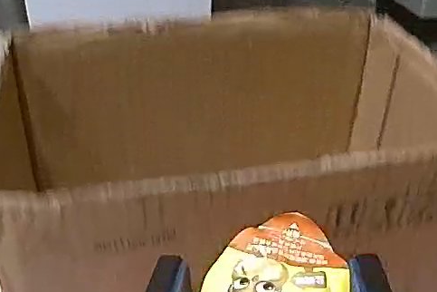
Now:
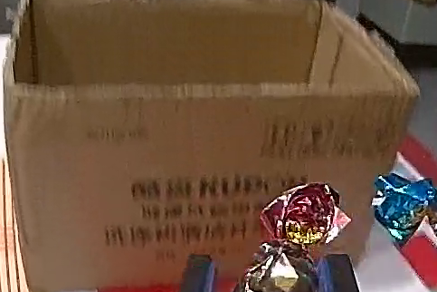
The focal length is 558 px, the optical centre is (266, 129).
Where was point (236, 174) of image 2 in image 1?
hidden
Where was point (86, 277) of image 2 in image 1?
out of view
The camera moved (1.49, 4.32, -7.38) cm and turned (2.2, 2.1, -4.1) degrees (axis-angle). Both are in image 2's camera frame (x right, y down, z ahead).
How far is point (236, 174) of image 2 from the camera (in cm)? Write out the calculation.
Match in image 1: hidden, so can't triangulate
Depth by eye ≈ 31.3 cm
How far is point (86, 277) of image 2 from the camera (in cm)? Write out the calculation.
Match in image 1: out of view, so can't triangulate
Depth by eye ≈ 32.8 cm
